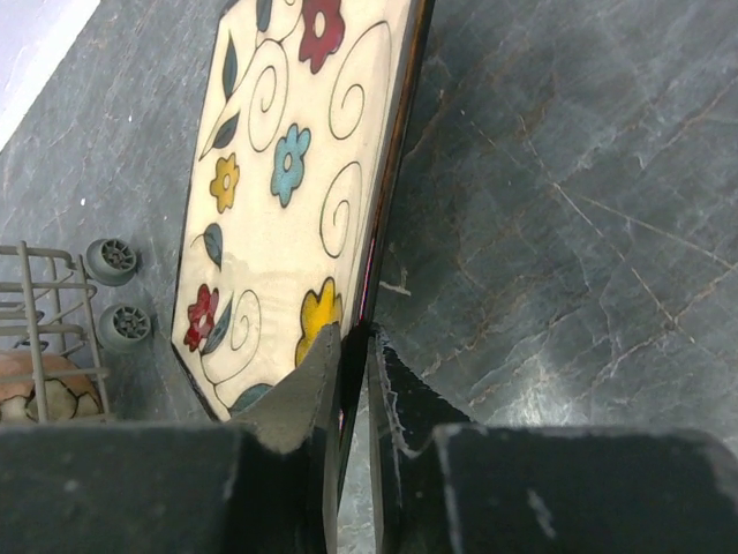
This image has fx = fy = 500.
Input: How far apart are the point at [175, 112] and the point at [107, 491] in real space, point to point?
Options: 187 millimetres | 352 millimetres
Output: 352 millimetres
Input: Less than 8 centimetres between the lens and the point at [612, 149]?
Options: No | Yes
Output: No
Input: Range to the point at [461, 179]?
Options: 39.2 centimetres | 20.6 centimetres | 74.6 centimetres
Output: 20.6 centimetres
